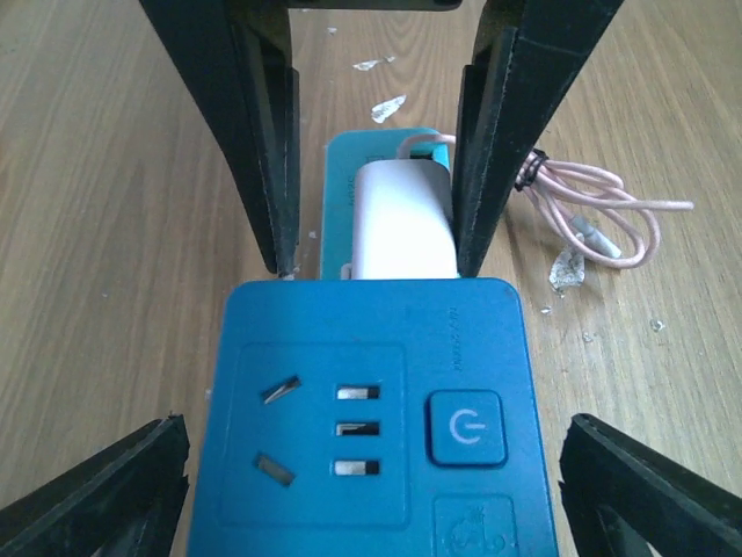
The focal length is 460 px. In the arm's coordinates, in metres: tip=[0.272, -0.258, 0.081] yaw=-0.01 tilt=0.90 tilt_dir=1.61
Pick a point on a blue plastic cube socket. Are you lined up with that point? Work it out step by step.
Blue plastic cube socket: at (431, 351)
Where the gripper would land if it went straight down: (372, 446)
Gap right in the picture ≈ 0.013 m
Gap up in the picture ≈ 0.014 m
Picture right, in the arm's axes = (cos(yaw), sin(yaw)) = (cos(-0.01), sin(-0.01)) = (1.000, -0.010)
Picture up, in the arm's axes = (-sin(yaw), cos(yaw)) = (0.010, 1.000)
Move = gap right × picture right + gap up × picture up = 0.013 × (1.000, -0.010) + 0.014 × (0.010, 1.000) = (0.013, 0.014) m
Target = tip + move = (0.272, -0.258) + (0.013, 0.014) = (0.285, -0.244) m
Distance to move = √(0.013² + 0.014²) = 0.019 m
Lined up (within 0.02 m)? 0.019 < 0.02, so yes
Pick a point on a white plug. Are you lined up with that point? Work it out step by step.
White plug: at (402, 215)
Where the gripper would land if it went straight down: (372, 446)
Gap right in the picture ≈ 0.008 m
Gap up in the picture ≈ 0.054 m
Picture right, in the arm's axes = (cos(yaw), sin(yaw)) = (cos(-0.01), sin(-0.01)) = (1.000, -0.010)
Picture up, in the arm's axes = (-sin(yaw), cos(yaw)) = (0.010, 1.000)
Move = gap right × picture right + gap up × picture up = 0.008 × (1.000, -0.010) + 0.054 × (0.010, 1.000) = (0.009, 0.054) m
Target = tip + move = (0.272, -0.258) + (0.009, 0.054) = (0.281, -0.204) m
Distance to move = √(0.009² + 0.054²) = 0.055 m
Lined up (within 0.02 m)? 0.055 ≥ 0.02, so no
